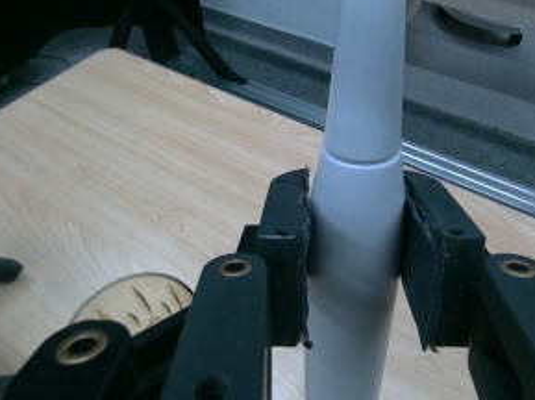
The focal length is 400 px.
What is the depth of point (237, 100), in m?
0.507
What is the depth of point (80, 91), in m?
0.515
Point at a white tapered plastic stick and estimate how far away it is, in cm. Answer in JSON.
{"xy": [358, 197], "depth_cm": 8.4}
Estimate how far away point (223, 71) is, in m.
1.455
